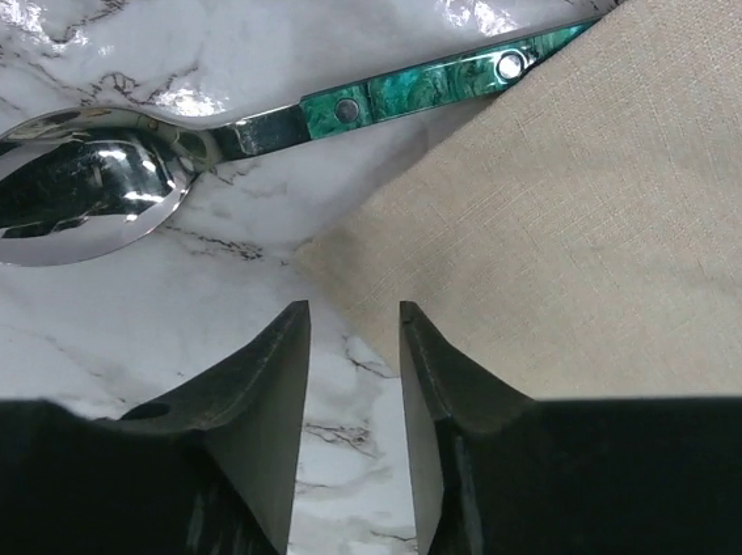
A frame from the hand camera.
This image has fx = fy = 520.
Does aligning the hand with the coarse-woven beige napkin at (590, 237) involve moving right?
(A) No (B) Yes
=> (B)
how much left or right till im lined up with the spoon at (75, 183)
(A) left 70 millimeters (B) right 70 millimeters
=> (A)
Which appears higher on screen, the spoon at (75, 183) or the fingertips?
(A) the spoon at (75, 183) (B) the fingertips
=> (A)
